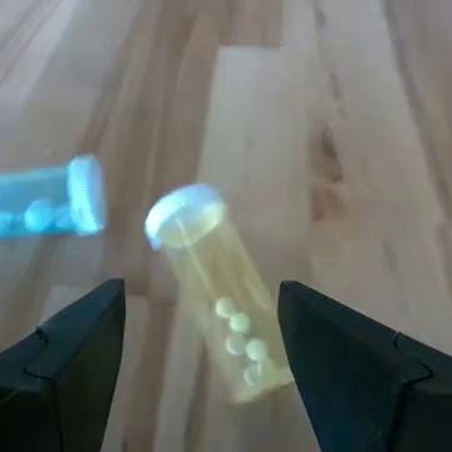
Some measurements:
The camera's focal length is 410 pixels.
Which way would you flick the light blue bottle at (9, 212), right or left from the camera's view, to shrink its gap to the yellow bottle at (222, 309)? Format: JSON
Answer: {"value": "right"}
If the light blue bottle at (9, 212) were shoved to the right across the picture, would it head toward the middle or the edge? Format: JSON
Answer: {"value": "the middle"}
